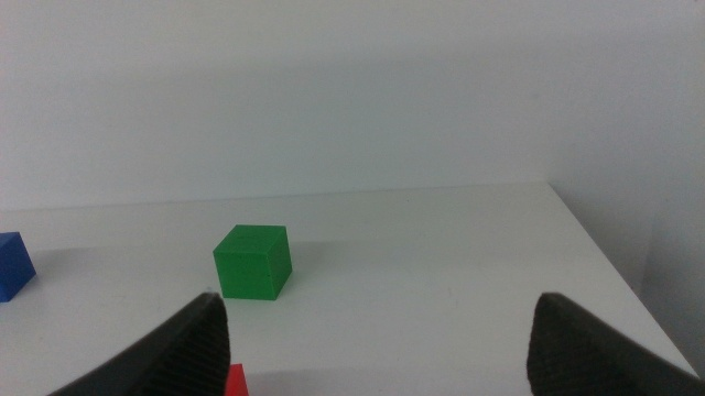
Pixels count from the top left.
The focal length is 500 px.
Ignoring sideways offset, the green cube located at <253, 262> is ahead of the fingertips along the gripper's axis by 29.6 cm.
Taken left-right from the claw, the green cube located at <253, 262> is located 9.6 cm to the left.
